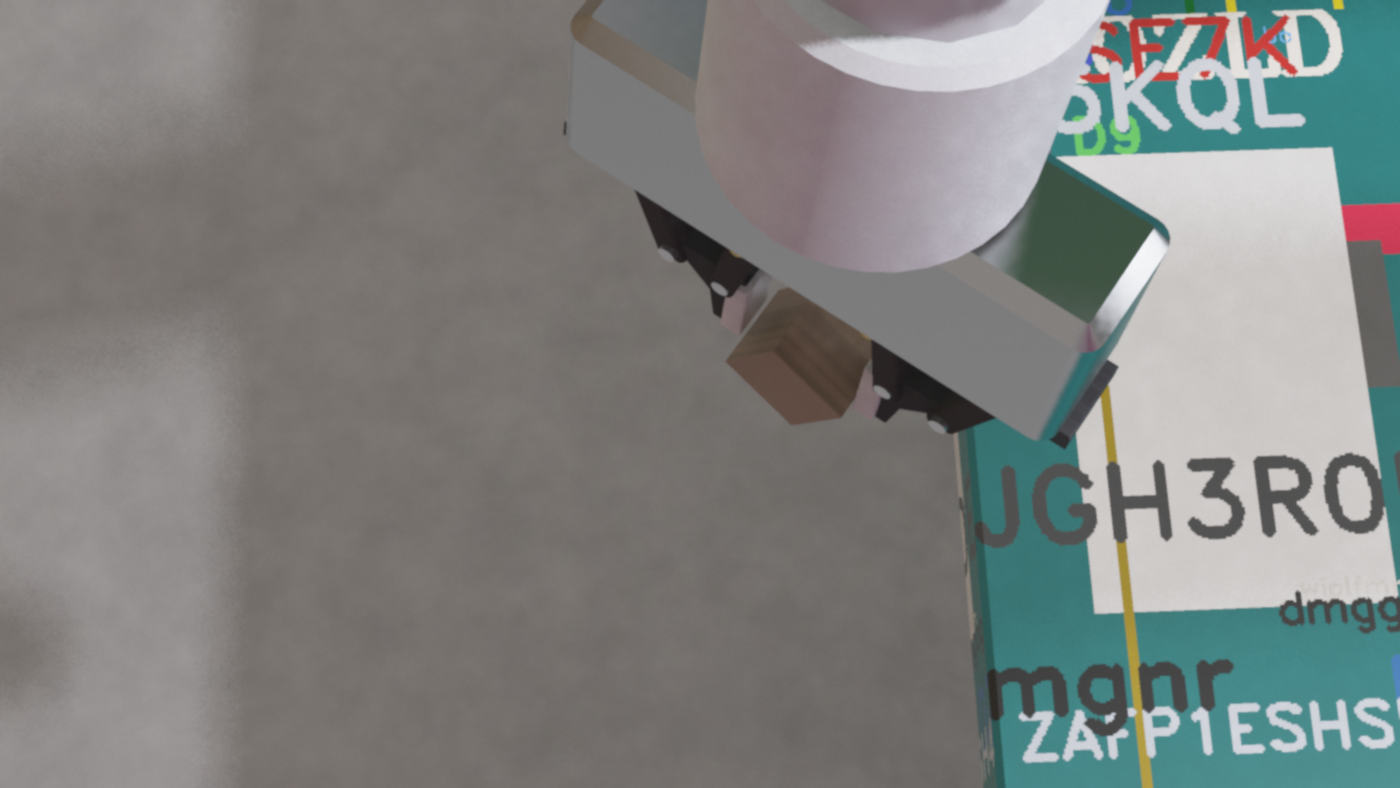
How far back from the lens is the spot at 377,318? (Unit: m) A rough figure will do.
1.61 m.

How far back from the lens is the cube seen at 802,359? (Unit: m) A rough figure will do.
0.59 m.

How far back from the lens is the spot at 57,435? (Unit: m) A rough figure will do.
1.58 m.

How far back from the lens is the spot at 424,738? (Unit: m) A rough figure will do.
1.51 m.

How far back from the lens is the spot at 1382,15? (Unit: m) A rough figure will do.
0.74 m.

How far back from the lens is the spot at 1132,330? (Unit: m) A rough figure will do.
0.70 m.

Let me know the depth of the spot at 894,176. (Unit: m) A rough figure will do.
0.45 m.

